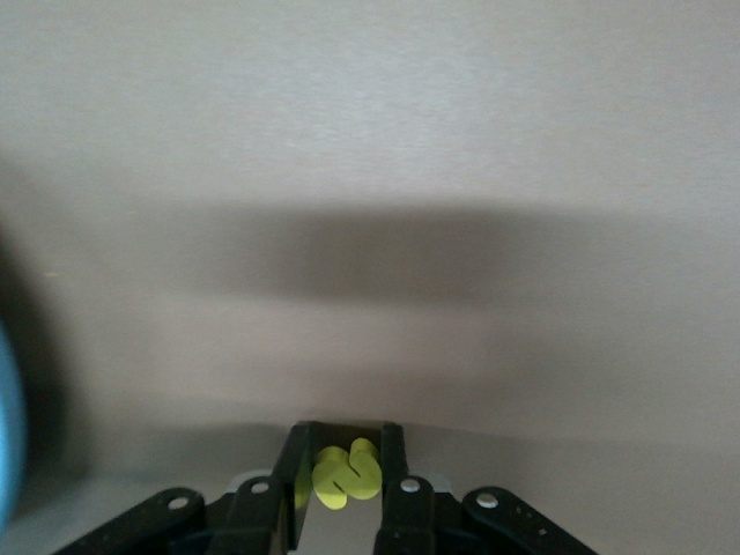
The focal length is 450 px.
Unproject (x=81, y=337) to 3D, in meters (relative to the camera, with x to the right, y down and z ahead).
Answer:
(-0.100, 0.019, 0.152)

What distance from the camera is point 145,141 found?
0.452 ft

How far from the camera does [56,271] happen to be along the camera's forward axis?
0.148 m

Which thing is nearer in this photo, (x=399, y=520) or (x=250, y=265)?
(x=399, y=520)

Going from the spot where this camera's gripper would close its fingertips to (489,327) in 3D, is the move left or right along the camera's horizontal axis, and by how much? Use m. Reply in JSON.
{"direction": "right", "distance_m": 0.048}

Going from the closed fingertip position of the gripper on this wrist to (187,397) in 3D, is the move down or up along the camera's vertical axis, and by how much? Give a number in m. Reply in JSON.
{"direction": "up", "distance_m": 0.022}

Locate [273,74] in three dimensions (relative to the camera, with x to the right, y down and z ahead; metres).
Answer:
(-0.030, -0.062, 0.132)

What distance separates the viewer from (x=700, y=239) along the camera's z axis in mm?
138

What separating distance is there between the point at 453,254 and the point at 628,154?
0.195ft

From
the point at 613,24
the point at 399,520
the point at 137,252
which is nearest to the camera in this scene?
the point at 399,520

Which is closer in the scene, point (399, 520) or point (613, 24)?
point (399, 520)

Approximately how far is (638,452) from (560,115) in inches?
4.61

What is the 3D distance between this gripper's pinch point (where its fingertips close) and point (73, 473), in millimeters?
101

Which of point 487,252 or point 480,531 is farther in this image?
point 487,252

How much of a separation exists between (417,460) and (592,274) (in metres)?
0.087

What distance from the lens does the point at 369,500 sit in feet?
0.535

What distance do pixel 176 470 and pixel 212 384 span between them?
38 millimetres

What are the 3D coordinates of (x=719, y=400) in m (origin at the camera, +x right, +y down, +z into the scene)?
(0.116, 0.040, 0.149)

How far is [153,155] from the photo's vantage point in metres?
0.139

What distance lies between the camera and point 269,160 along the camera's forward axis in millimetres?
138

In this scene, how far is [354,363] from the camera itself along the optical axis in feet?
0.497

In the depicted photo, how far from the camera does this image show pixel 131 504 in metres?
0.167

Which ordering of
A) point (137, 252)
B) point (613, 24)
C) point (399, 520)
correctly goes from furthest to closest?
point (137, 252) > point (613, 24) > point (399, 520)

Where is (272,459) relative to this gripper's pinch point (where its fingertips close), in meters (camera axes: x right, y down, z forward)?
(-0.026, 0.002, -0.003)

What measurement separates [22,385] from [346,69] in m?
0.154

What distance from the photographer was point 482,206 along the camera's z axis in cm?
13.8

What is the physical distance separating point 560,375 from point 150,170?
0.148 m
